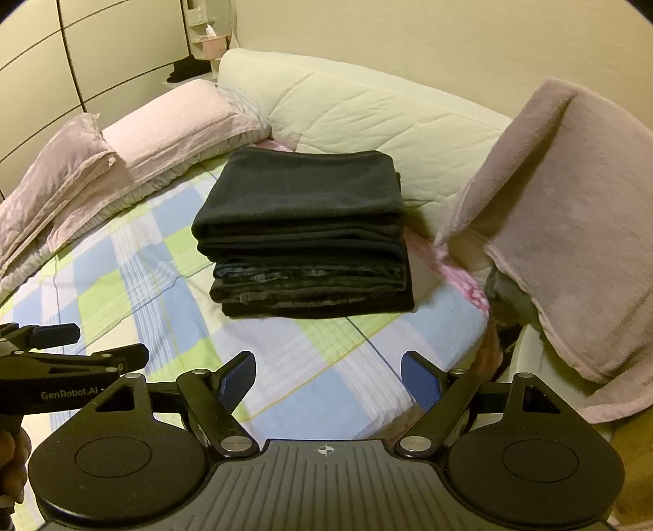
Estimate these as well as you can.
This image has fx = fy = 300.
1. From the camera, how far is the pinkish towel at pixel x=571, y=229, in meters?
0.296 m
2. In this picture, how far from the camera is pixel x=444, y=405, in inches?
2.8 in
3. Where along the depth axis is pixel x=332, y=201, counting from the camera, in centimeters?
42.1 cm
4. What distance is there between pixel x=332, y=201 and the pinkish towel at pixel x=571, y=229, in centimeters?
34.3 cm
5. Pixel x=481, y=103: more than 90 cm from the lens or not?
no
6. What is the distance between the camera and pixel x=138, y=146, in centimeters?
72.6 cm
